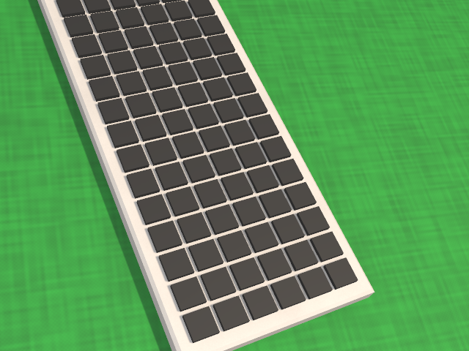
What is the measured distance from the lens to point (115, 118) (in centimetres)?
41.2

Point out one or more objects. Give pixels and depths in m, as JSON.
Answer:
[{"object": "keyboard", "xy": [202, 172], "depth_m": 0.406}]

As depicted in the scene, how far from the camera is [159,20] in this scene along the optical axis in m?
0.465

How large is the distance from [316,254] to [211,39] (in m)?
0.179

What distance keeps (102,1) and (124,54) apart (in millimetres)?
51

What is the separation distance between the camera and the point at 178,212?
1.271ft

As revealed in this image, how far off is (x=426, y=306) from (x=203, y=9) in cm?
26.7

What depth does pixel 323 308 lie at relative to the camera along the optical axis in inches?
14.99

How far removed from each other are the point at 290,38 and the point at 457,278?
22.4 centimetres

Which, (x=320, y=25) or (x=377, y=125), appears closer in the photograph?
(x=377, y=125)

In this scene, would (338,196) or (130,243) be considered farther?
(338,196)

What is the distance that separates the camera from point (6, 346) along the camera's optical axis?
13.44 inches

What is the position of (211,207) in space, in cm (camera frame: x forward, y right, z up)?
(39.8, -1.4, -2.0)

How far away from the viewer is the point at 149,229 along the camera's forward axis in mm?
377

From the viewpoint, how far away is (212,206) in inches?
15.69

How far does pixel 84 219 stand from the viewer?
0.390 metres

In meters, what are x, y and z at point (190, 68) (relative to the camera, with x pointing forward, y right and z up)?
(0.448, -0.031, 0.076)

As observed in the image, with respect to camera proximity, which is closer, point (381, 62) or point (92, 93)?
point (92, 93)
